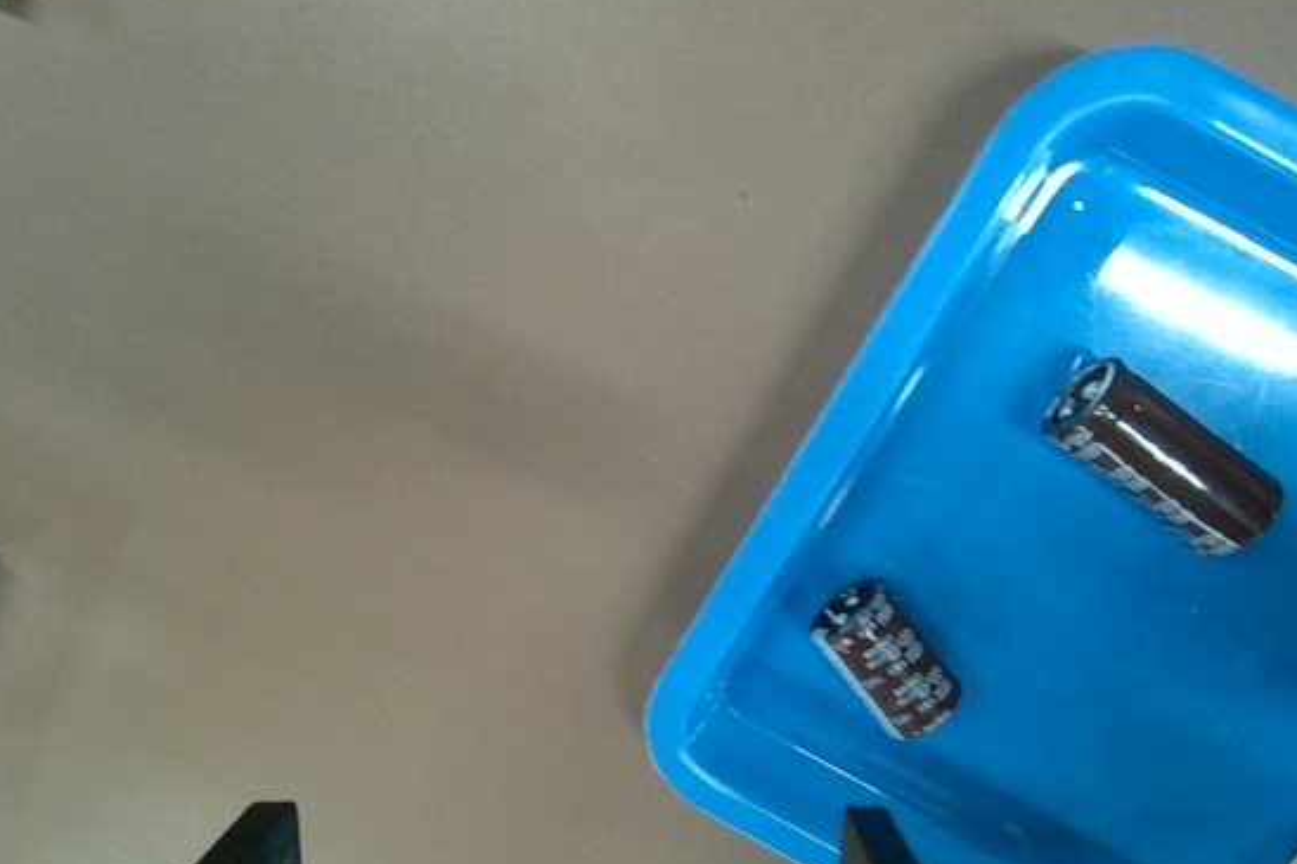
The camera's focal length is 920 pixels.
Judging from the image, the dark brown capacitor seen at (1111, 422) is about 67 millimetres long.
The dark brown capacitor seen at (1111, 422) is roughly 26 millimetres across.
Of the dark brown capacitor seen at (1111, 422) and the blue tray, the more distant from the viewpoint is the blue tray.
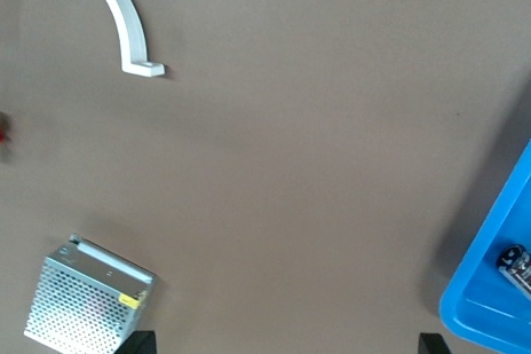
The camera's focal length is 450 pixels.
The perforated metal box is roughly 103 millimetres across.
